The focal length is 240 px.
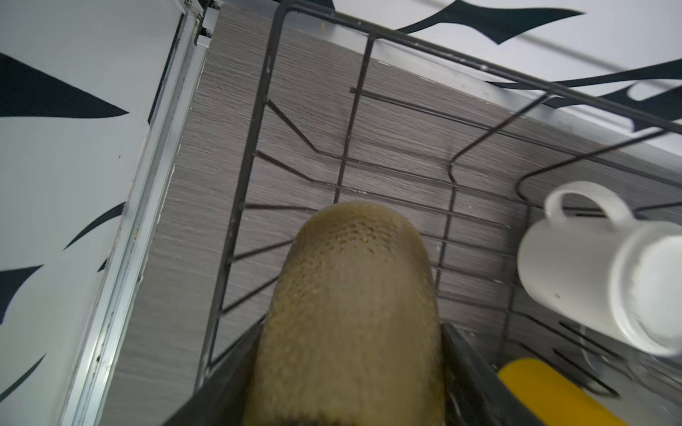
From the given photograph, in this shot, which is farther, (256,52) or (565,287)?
(256,52)

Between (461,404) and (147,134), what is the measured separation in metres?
0.35

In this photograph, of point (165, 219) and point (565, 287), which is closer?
point (565, 287)

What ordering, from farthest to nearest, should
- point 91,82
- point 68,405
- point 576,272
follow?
1. point 68,405
2. point 91,82
3. point 576,272

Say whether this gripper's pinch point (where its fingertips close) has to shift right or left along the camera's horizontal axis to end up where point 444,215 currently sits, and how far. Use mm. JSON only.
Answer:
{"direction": "right", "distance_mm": 100}

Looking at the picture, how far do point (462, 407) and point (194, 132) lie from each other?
0.878 ft

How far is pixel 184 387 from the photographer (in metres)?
0.22

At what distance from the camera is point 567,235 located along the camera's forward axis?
193 mm

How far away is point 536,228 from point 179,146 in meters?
0.35

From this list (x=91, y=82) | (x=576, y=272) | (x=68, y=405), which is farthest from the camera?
(x=68, y=405)

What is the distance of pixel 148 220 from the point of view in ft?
0.85

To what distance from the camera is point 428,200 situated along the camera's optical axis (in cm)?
24.5

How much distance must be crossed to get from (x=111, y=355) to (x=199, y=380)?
0.26 meters

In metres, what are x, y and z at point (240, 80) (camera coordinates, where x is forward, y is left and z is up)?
(0.232, 0.105, 0.114)

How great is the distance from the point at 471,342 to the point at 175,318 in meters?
0.29

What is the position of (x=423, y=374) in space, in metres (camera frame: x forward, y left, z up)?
(0.069, -0.022, -0.046)

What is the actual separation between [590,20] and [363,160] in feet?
0.70

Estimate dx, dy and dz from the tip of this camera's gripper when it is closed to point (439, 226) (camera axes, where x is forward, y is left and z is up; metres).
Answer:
(0.149, -0.094, 0.030)

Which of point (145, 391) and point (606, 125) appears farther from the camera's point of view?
point (606, 125)

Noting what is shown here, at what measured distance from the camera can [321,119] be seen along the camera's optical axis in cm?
23.8

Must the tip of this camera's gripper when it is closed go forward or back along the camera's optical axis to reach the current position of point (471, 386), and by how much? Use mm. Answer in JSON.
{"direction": "back", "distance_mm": 26}

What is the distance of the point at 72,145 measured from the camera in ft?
0.66

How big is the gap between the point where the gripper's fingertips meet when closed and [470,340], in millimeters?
210

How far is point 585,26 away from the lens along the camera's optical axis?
0.20 metres

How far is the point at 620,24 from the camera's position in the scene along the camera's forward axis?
18.9cm

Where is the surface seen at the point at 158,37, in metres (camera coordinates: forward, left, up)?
(0.249, 0.200, 0.165)

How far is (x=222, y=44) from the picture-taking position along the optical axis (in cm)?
23.2
